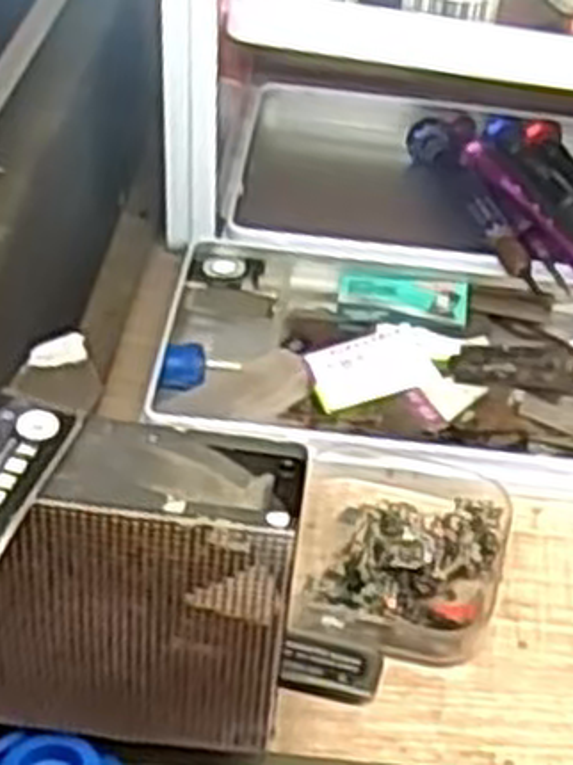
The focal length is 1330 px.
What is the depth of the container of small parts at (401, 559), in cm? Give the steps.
Edges: (298, 539), (504, 575)
Real span ≈ 5.9 cm
Span in pixels = sqrt((504 - 298)^2 + (575 - 539)^2) = 209 px
Depth = focal length * real span / span in pixels = 1330 * 5.9 / 209 = 37.5 cm
